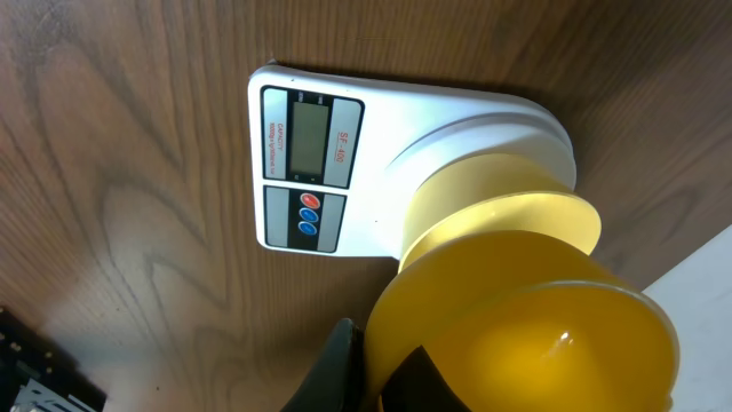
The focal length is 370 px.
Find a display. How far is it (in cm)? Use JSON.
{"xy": [309, 113], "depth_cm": 20.4}
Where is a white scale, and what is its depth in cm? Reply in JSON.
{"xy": [357, 136], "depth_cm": 21.5}
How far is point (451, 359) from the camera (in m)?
0.10
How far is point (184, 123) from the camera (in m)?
0.22
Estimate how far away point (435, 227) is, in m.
0.19
